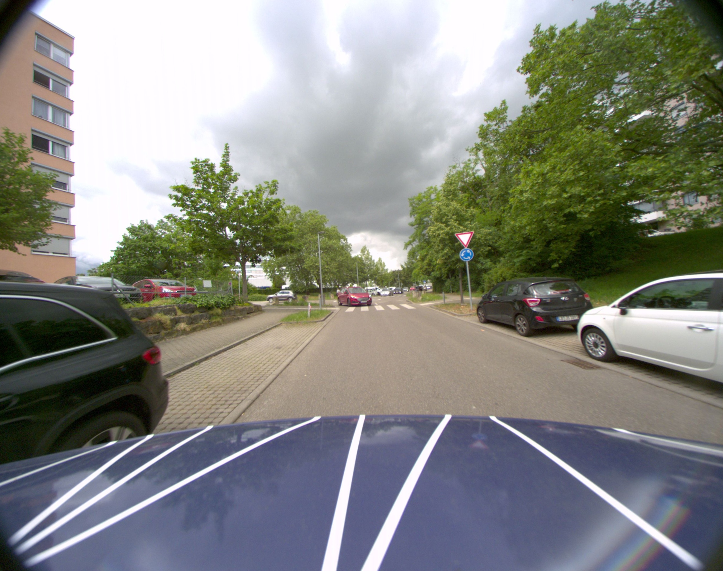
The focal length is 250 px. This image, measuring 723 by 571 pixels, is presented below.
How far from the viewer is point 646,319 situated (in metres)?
3.85

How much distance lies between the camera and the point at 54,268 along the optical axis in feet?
66.2

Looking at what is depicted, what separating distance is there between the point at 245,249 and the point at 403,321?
10574 mm

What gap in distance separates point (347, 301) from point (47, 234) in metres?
15.8

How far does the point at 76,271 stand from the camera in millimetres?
21252

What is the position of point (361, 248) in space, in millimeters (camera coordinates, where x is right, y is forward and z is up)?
(-329, 48764, 7600)

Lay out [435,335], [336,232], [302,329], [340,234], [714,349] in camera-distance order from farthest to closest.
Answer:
[340,234] → [336,232] → [302,329] → [435,335] → [714,349]

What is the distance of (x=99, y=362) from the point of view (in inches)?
75.8

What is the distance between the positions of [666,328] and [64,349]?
624 centimetres

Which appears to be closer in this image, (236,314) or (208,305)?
(208,305)

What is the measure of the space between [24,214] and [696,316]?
12853 mm

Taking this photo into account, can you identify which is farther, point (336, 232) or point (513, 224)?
point (336, 232)

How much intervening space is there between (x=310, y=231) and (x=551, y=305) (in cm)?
4817

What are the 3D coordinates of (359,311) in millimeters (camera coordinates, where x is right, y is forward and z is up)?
(-199, 16839, -1518)

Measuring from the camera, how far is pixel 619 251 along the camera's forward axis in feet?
53.7

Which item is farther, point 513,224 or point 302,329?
point 513,224

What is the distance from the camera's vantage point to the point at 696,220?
6991mm

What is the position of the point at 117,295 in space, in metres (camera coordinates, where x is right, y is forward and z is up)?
(-8.78, 9.09, -0.24)

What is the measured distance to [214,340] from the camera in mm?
8305

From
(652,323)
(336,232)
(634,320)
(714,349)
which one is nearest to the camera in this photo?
(714,349)

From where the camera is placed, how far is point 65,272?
20.7 m

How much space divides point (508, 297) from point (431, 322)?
13.4 feet

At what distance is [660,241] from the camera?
16.3 metres
